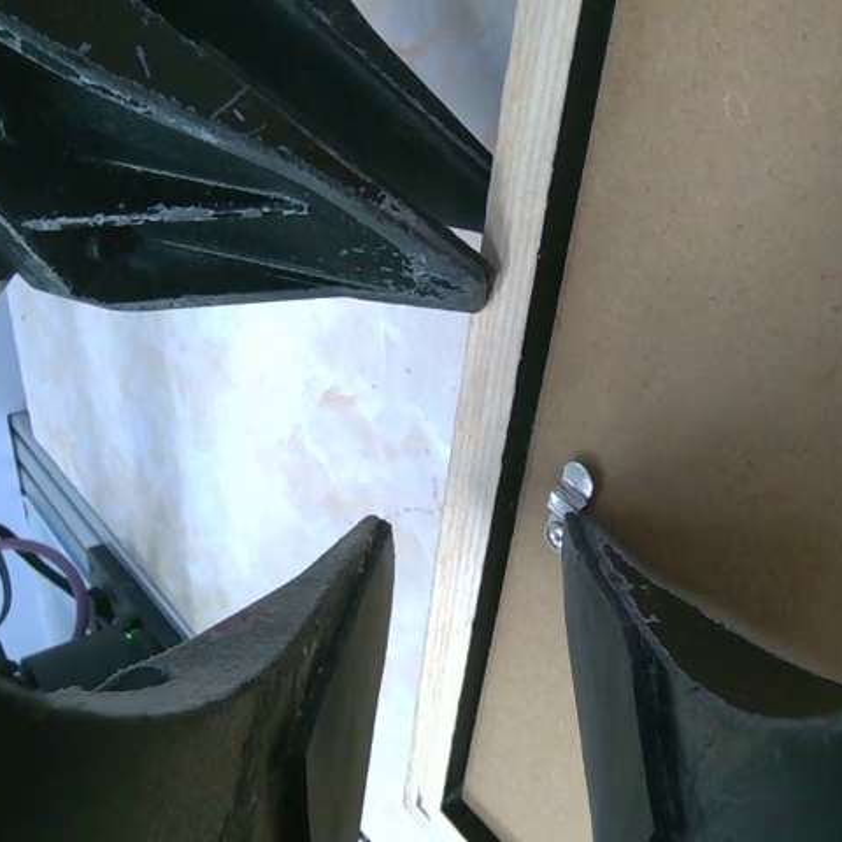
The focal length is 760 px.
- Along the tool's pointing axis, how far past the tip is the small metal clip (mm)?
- 6 millimetres
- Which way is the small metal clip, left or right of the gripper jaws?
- right
